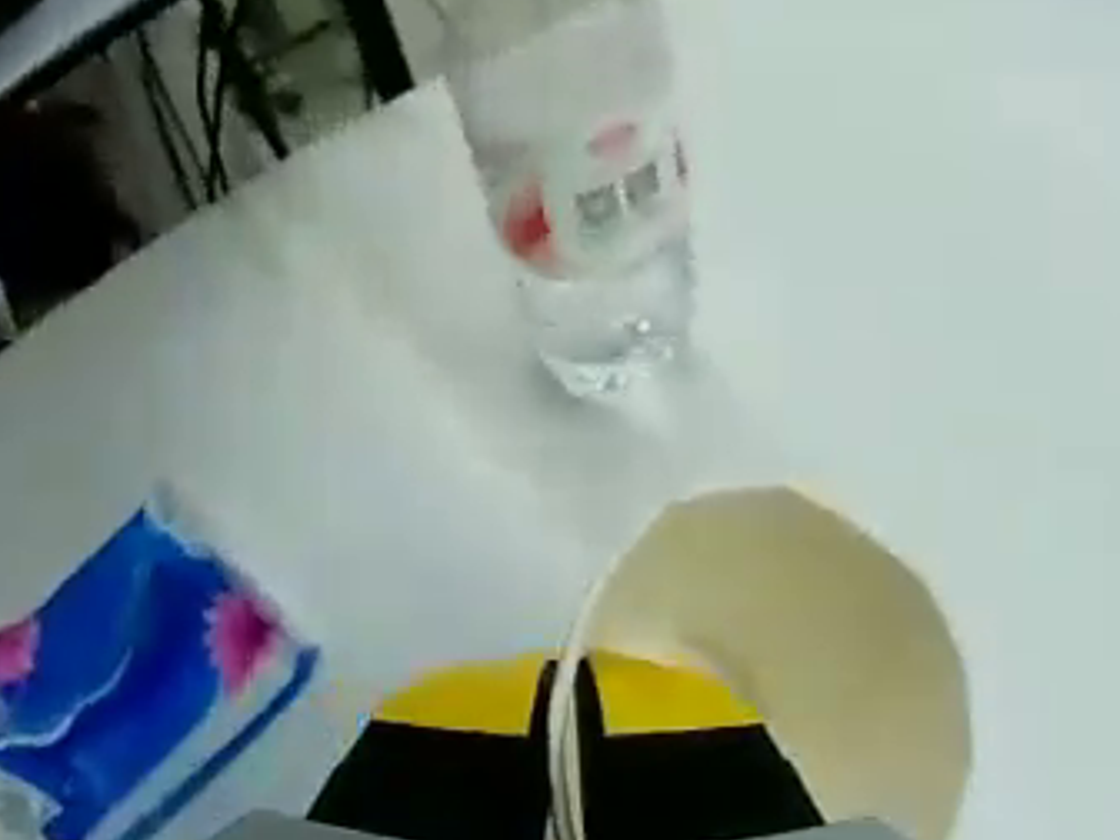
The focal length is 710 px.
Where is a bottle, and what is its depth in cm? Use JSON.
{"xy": [558, 51], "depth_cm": 15.2}
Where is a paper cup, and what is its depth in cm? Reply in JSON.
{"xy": [758, 588], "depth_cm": 10.6}
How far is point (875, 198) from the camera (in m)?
0.290
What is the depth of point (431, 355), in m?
0.274
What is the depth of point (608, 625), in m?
0.109
